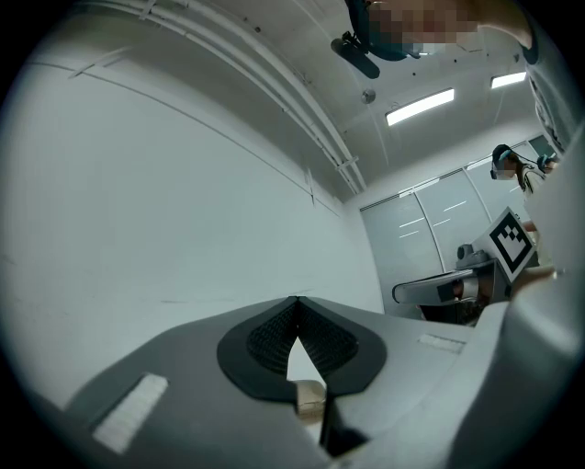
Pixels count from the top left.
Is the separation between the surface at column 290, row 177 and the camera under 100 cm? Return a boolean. false
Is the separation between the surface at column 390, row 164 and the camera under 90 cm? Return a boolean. false
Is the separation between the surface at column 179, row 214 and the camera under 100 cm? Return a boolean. true
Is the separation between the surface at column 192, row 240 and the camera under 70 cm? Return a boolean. true
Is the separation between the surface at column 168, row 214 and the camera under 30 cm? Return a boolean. false
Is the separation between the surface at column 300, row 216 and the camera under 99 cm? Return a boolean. false
